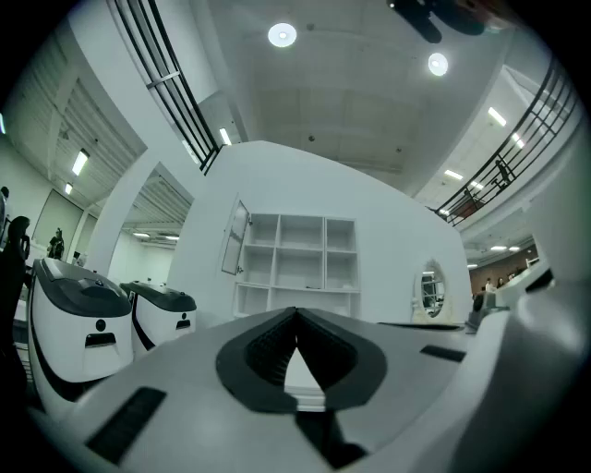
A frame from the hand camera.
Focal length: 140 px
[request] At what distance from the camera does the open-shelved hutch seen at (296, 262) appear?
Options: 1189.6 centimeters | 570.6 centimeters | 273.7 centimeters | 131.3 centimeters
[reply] 131.3 centimeters
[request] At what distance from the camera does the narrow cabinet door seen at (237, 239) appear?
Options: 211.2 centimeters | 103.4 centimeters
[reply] 103.4 centimeters
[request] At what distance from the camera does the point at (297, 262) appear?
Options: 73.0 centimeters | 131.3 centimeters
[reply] 131.3 centimeters
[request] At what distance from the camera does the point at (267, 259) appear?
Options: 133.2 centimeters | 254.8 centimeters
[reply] 133.2 centimeters
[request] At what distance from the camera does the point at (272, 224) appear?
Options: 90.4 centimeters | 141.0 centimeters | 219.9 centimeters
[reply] 141.0 centimeters
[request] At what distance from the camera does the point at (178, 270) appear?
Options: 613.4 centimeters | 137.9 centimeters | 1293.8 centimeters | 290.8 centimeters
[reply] 137.9 centimeters
